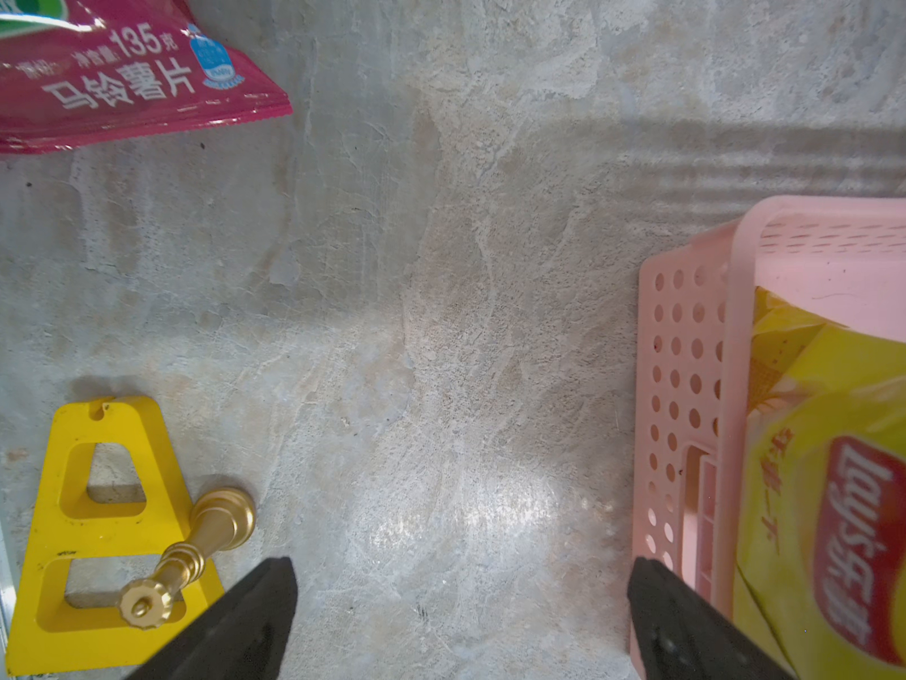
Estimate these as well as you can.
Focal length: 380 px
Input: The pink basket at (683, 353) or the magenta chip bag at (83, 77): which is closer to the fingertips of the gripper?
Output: pink basket
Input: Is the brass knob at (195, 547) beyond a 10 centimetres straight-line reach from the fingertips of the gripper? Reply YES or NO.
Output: YES
